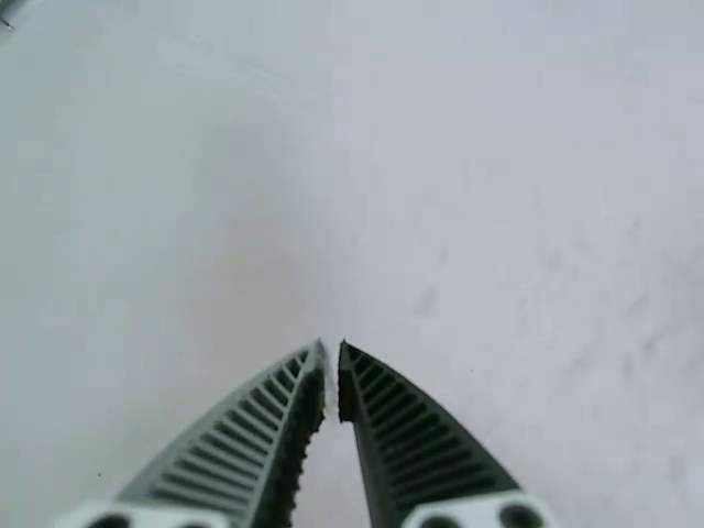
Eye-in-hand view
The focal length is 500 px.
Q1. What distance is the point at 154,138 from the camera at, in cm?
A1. 28.8 centimetres

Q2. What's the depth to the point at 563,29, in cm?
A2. 25.7 centimetres

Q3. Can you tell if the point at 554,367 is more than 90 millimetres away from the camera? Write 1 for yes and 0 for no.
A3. 1

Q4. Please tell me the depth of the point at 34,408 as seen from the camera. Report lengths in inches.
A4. 9.9 inches

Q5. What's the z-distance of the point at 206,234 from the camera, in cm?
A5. 26.1 centimetres

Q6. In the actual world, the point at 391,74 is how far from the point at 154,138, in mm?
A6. 140 millimetres

